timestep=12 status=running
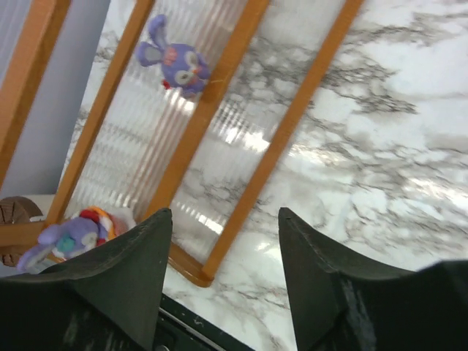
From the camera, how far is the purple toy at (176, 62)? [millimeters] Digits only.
234
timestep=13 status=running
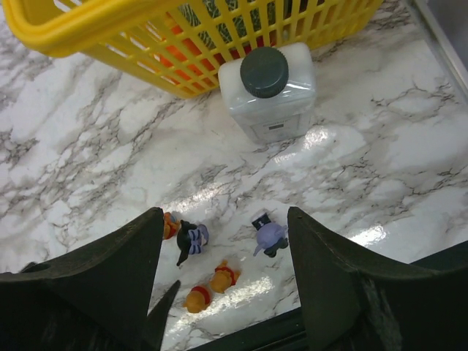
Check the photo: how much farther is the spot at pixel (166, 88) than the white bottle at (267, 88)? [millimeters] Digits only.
126
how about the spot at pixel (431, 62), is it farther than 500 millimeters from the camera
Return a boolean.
false
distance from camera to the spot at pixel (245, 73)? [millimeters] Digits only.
210
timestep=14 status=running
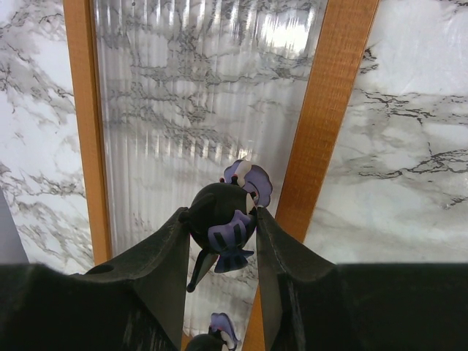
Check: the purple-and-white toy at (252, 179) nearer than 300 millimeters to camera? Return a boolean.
true
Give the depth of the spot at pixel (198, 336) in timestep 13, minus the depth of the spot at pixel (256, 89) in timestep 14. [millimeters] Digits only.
220
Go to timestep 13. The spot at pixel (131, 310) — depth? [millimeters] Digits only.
103
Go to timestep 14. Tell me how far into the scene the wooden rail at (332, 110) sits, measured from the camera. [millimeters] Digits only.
134
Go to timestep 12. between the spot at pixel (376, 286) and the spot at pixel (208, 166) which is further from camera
spot at pixel (208, 166)
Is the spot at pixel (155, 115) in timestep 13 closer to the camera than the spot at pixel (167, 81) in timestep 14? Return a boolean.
false
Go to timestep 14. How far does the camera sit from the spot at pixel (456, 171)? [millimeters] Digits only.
141
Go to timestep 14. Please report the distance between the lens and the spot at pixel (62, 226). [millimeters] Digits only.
340
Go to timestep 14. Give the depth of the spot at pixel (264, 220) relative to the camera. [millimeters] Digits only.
121
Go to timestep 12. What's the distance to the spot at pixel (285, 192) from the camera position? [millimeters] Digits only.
400
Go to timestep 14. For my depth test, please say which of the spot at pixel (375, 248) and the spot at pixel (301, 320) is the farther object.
spot at pixel (375, 248)
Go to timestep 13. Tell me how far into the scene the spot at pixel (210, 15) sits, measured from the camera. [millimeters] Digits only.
223
